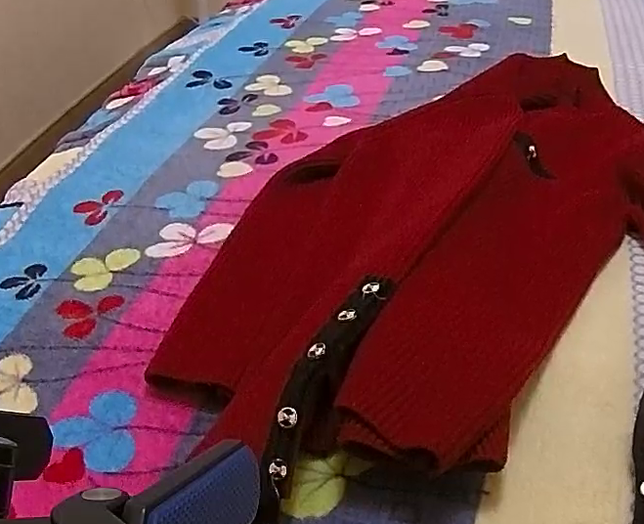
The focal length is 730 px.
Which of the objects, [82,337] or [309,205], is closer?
[82,337]

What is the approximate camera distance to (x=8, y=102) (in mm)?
1761

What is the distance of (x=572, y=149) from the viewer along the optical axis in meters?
0.722

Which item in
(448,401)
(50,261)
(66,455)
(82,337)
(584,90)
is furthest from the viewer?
(584,90)

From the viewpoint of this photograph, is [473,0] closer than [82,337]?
No

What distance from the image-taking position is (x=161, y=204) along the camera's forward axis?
741 mm

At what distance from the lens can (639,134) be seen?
0.699 m

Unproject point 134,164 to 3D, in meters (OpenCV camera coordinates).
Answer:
(-0.219, -0.110, 0.821)

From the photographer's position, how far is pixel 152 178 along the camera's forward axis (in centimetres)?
79.2

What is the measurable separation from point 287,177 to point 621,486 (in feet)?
1.424

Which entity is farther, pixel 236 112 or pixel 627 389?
pixel 236 112

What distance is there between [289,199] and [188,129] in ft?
0.839

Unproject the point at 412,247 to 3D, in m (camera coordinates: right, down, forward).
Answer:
(0.066, -0.010, 0.535)

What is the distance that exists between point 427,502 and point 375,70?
0.699 meters

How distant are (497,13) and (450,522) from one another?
3.212ft

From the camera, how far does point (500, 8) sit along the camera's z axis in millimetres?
1183

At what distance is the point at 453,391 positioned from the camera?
437 mm

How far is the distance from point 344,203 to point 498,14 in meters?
0.668

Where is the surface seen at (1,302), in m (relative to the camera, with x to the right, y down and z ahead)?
(-0.301, 0.035, 0.635)

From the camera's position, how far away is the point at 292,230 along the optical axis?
654 millimetres

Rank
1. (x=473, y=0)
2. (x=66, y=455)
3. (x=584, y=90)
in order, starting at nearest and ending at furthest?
(x=66, y=455) → (x=584, y=90) → (x=473, y=0)

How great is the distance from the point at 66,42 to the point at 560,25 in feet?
4.699

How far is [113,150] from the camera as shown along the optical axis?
858 millimetres
